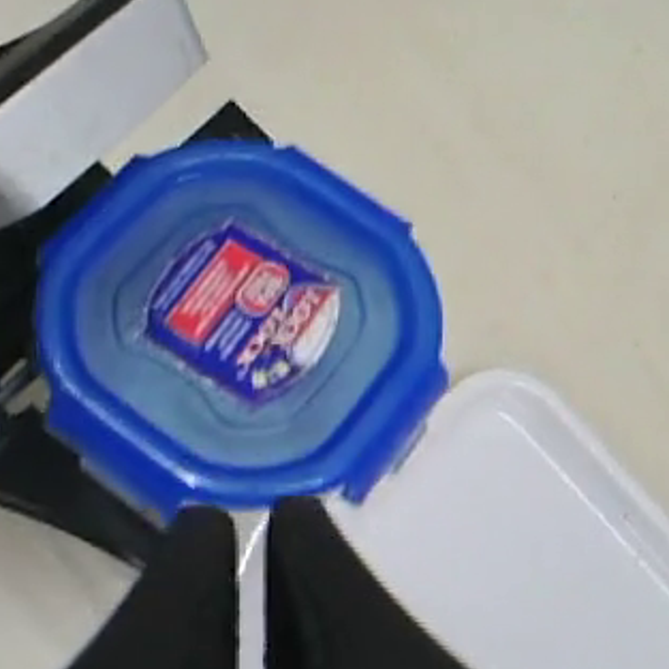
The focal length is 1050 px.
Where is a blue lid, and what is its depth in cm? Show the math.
Position in the image: (238, 310)
Edges: (39, 345), (439, 305)
Size in pixels = √((439 − 39)² + (345 − 305)²) = 402 px
True size ≈ 9.7 cm
Distance = focal length × true size ÷ size in pixels = 1050 × 9.7 ÷ 402 = 25.3 cm
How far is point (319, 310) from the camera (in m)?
0.255
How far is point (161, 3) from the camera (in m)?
0.256
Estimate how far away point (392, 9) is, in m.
0.524
